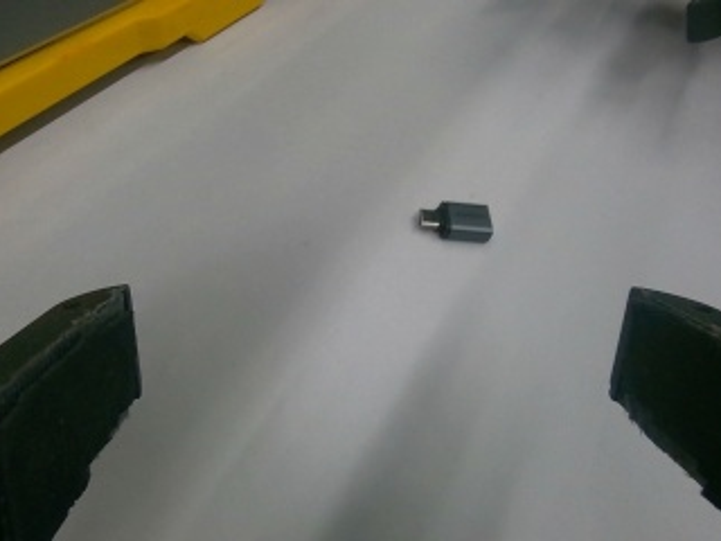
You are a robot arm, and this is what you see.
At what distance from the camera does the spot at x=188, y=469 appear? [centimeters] about 12.9 cm
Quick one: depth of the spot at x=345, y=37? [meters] about 0.259 m
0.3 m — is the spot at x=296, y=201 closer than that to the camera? yes
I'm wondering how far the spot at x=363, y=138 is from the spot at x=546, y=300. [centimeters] about 10.1 cm
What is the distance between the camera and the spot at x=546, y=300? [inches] about 7.1 in
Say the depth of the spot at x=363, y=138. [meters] about 0.215 m
